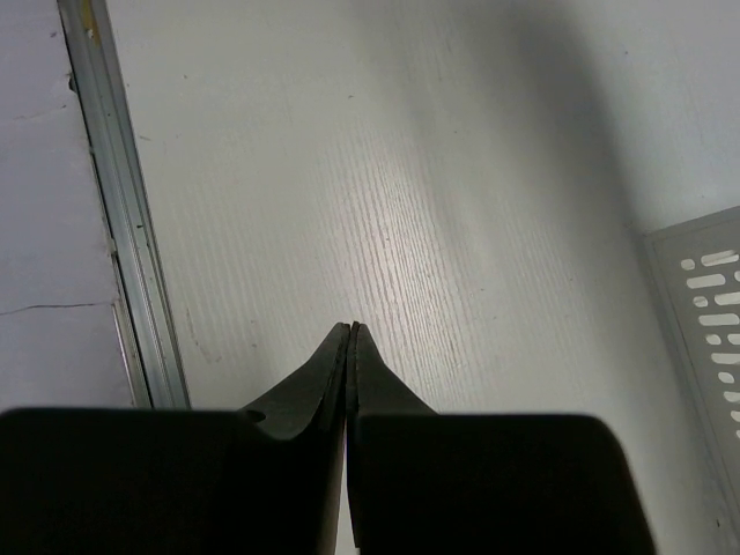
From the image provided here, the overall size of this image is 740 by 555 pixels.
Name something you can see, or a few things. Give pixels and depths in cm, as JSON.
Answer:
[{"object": "rack", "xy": [705, 312], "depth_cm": 27.7}]

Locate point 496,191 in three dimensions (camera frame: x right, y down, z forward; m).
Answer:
(0.082, -0.061, 0.295)

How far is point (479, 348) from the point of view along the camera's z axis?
0.919 ft

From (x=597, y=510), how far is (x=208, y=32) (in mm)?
325

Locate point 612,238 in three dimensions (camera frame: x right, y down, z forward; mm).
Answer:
(163, -31, 302)

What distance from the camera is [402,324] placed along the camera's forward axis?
275mm

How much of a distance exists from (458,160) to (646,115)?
147 millimetres

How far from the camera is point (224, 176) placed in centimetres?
27.0

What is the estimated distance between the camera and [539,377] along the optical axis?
0.930ft

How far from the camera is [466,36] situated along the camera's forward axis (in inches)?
12.05

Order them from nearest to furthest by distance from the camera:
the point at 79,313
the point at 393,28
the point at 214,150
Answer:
the point at 79,313, the point at 214,150, the point at 393,28

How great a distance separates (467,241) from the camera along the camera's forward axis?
0.288 m

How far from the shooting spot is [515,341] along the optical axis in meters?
0.284

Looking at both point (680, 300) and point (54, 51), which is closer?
point (54, 51)

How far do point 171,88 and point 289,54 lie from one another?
76mm

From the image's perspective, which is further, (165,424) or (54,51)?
(54,51)

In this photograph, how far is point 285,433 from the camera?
40 mm

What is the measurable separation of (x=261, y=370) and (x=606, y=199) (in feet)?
0.824
